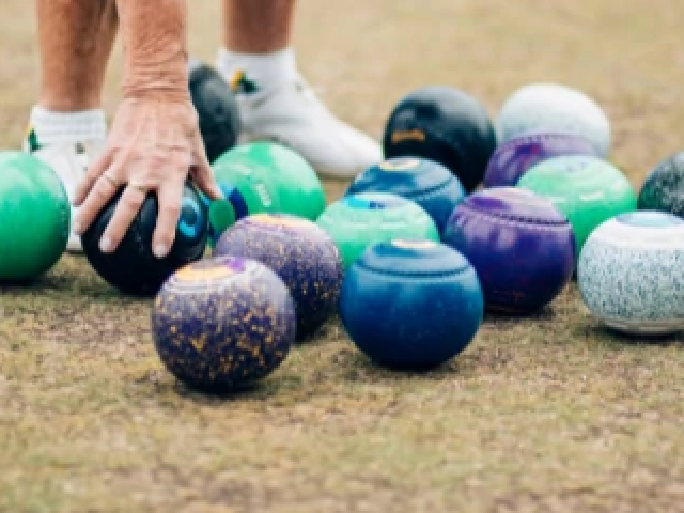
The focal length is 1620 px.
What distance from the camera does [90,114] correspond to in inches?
150

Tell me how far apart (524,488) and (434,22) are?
3.45 metres

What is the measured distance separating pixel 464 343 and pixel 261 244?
1.43 ft

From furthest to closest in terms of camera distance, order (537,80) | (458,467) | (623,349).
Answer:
(537,80)
(623,349)
(458,467)

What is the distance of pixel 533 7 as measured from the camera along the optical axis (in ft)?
19.7

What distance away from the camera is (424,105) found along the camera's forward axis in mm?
3985

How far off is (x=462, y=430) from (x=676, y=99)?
2463 millimetres

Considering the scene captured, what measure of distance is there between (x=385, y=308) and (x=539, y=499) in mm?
549

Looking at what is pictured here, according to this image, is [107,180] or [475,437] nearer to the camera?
[475,437]

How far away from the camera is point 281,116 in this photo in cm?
435

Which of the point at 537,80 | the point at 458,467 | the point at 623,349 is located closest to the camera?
the point at 458,467

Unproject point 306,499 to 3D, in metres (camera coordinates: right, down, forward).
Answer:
(-0.05, 0.37, 2.50)

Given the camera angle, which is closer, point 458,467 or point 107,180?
point 458,467

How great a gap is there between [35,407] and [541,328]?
104 centimetres

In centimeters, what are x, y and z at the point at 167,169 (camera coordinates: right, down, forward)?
(-35, -17, 324)

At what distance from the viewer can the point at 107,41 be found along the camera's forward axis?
12.4ft

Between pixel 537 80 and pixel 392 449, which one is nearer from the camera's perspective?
pixel 392 449

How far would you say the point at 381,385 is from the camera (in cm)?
296

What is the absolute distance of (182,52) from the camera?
3319 millimetres

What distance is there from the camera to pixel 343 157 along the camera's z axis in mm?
4276

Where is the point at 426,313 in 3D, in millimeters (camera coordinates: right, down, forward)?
(151, 101, 2902)

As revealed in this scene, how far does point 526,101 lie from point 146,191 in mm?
1265

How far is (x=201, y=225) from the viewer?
3.34m
